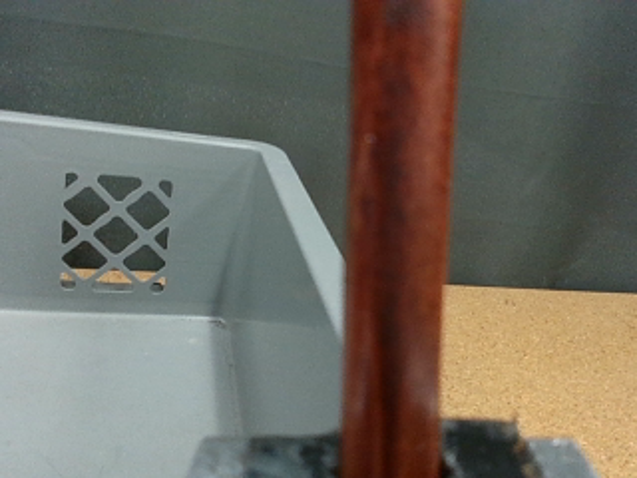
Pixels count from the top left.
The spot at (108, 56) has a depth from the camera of 0.470 m.
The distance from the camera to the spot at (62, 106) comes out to 0.474 m.
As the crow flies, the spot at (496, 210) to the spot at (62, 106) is 0.409 m.
